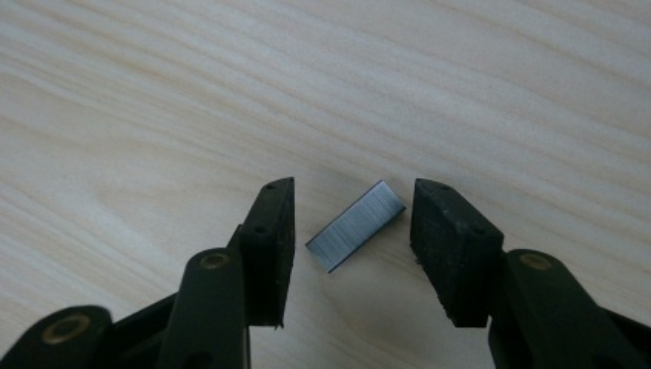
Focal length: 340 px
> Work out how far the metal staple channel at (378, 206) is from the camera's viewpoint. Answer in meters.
Roughly 0.111 m.
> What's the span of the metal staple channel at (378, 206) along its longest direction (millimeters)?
33 mm, roughly.
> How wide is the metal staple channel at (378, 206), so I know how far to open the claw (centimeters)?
1.2 cm wide.
